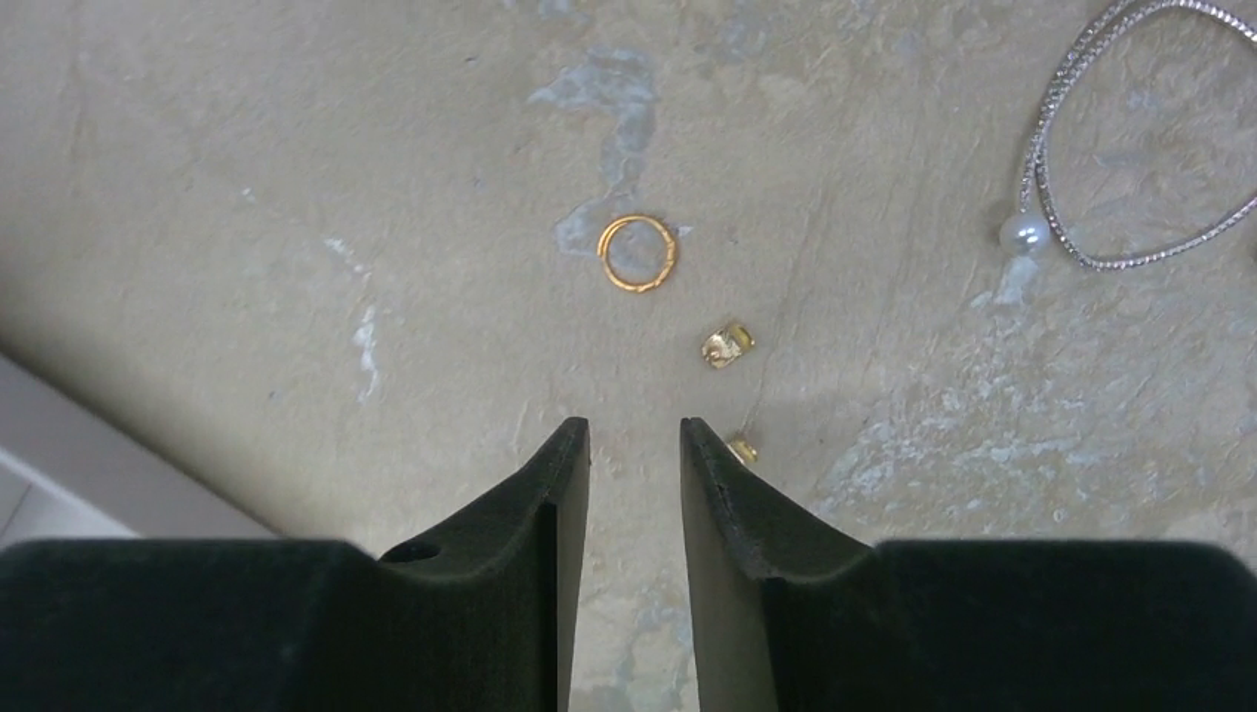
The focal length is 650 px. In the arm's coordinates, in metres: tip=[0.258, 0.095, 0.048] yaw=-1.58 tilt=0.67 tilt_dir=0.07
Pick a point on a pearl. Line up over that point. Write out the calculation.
Pearl: pixel (1022, 232)
Where the gripper would land: (644, 385)
Gap right in the picture ≈ 0.101 m
Gap up in the picture ≈ 0.044 m
Picture right, in the arm's axes = (cos(yaw), sin(yaw)) = (cos(-1.58), sin(-1.58)) = (-0.009, -1.000)
Picture up, in the arm's axes = (-sin(yaw), cos(yaw)) = (1.000, -0.009)
Move = gap right × picture right + gap up × picture up = 0.101 × (-0.009, -1.000) + 0.044 × (1.000, -0.009) = (0.043, -0.101) m
New position = tip + move = (0.258, 0.095) + (0.043, -0.101) = (0.301, -0.006) m
Distance to move = √(0.043² + (-0.101)²) = 0.110 m
Already lined up (within 0.02 m)? 0.110 ≥ 0.02, so no
